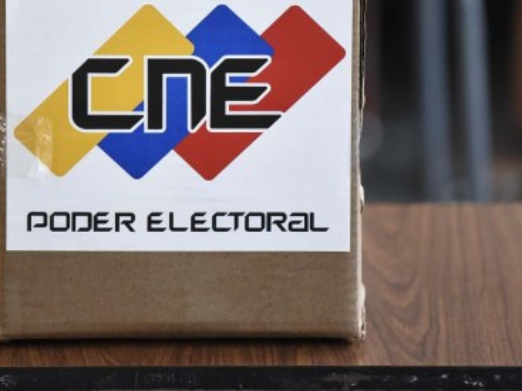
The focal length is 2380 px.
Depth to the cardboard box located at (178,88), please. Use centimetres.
Approximately 192.5cm
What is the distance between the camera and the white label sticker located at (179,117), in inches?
Approximately 76.1in
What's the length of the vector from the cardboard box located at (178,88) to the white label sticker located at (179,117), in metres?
Approximately 0.024m
